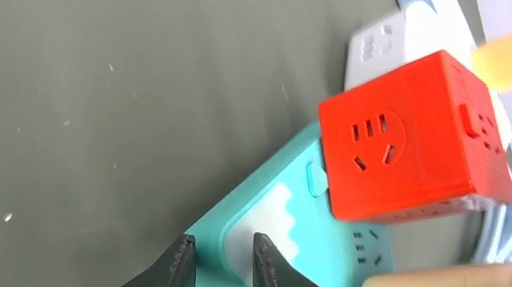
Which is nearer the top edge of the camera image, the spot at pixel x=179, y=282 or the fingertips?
The fingertips are nearer the top of the camera image than the spot at pixel x=179, y=282.
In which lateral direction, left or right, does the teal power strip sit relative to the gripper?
It's right for the teal power strip.
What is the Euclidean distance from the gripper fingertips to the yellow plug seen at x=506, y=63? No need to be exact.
The fingertips are 33 centimeters from the yellow plug seen at x=506, y=63.
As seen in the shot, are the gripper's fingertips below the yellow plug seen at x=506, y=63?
Yes.
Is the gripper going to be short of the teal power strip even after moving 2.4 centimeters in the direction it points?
No.
